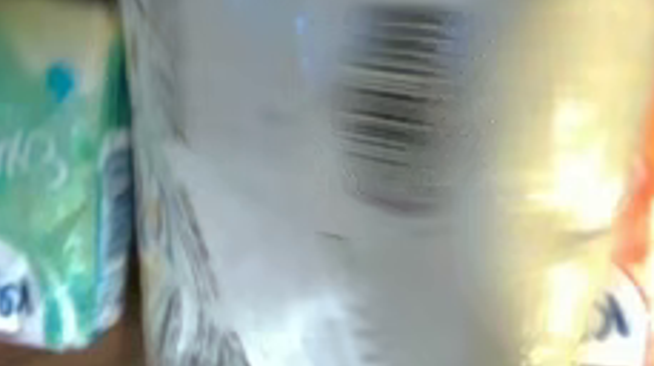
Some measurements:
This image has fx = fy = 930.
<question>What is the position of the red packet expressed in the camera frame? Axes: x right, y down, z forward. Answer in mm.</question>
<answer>60, 27, 164</answer>
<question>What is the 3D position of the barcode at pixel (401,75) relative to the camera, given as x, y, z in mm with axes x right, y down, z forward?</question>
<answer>14, -12, 134</answer>
